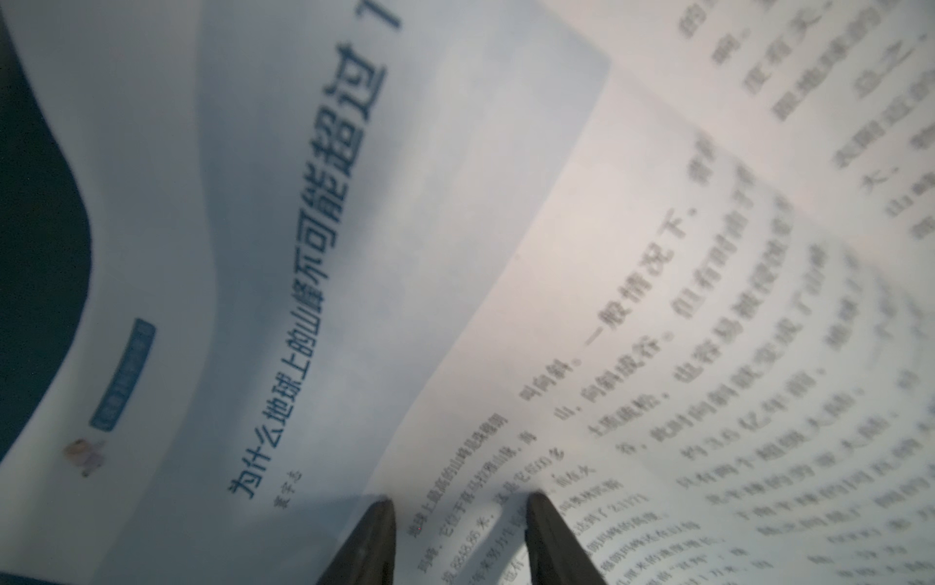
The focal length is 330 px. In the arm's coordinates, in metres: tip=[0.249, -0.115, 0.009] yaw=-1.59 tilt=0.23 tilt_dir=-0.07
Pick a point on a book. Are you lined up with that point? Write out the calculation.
Book: pixel (491, 252)
Spot straight below the gripper: (463, 487)
Gap right in the picture ≈ 0.006 m
Gap up in the picture ≈ 0.065 m
Picture right, in the arm's axes = (cos(yaw), sin(yaw)) = (cos(-1.59), sin(-1.59)) = (-0.019, -1.000)
Picture up, in the arm's axes = (-sin(yaw), cos(yaw)) = (1.000, -0.019)
Move = gap right * picture right + gap up * picture up = 0.006 * (-0.019, -1.000) + 0.065 * (1.000, -0.019) = (0.065, -0.007) m
Goal = tip + move = (0.249, -0.115) + (0.065, -0.007) = (0.314, -0.122) m
Distance to move = sqrt(0.065^2 + (-0.007)^2) = 0.065 m
Lined up (within 0.02 m)? 0.065 >= 0.02, so no
